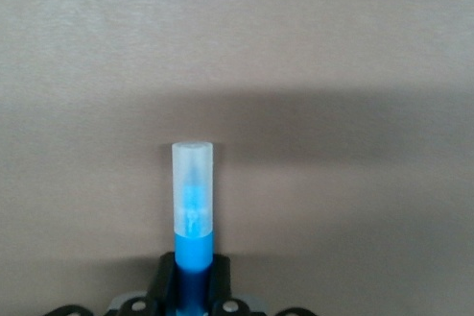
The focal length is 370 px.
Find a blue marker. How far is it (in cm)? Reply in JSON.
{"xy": [192, 157], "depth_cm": 12.9}
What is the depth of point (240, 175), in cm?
15.3
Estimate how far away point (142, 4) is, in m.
0.140
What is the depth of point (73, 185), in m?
0.155
